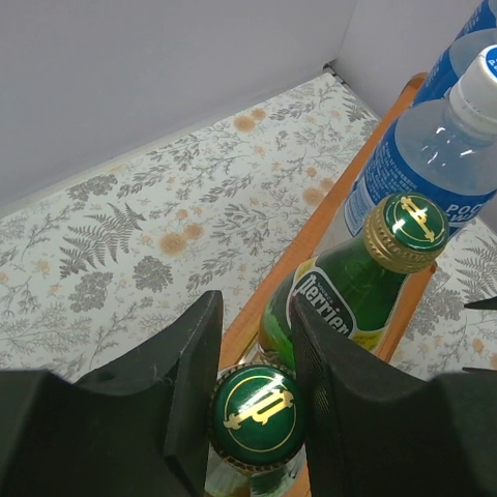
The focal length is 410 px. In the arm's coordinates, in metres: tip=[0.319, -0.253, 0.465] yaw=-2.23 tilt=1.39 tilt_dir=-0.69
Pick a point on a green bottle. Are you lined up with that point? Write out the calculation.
Green bottle: pixel (352, 284)
Where the gripper would land if lowered vertically: (202, 428)
Offset right in the picture ≈ 0.044 m
Offset up in the picture ≈ 0.015 m
Picture right, in the arm's axes = (cos(yaw), sin(yaw)) = (cos(-2.23), sin(-2.23)) = (-0.612, -0.790)
Picture up, in the arm's axes = (-sin(yaw), cos(yaw)) = (0.790, -0.612)
Move = offset right × picture right + offset up × picture up = 0.044 × (-0.612, -0.790) + 0.015 × (0.790, -0.612) = (-0.015, -0.044) m
Goal = tip + move = (0.319, -0.253) + (-0.015, -0.044) = (0.304, -0.297) m
Length of the move = √((-0.015)² + (-0.044)²) = 0.046 m
Lined up (within 0.02 m)? 0.046 ≥ 0.02, so no
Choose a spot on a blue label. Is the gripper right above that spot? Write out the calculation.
Blue label: pixel (388, 175)
Where the gripper would land if lowered vertically: (202, 428)
Offset right in the picture ≈ 0.068 m
Offset up in the picture ≈ 0.073 m
Picture right, in the arm's axes = (cos(yaw), sin(yaw)) = (cos(-2.23), sin(-2.23)) = (-0.612, -0.790)
Picture up, in the arm's axes = (-sin(yaw), cos(yaw)) = (0.790, -0.612)
Move = offset right × picture right + offset up × picture up = 0.068 × (-0.612, -0.790) + 0.073 × (0.790, -0.612) = (0.016, -0.098) m
Goal = tip + move = (0.319, -0.253) + (0.016, -0.098) = (0.335, -0.351) m
Length of the move = √(0.016² + (-0.098)²) = 0.099 m
Lined up (within 0.02 m)? 0.099 ≥ 0.02, so no
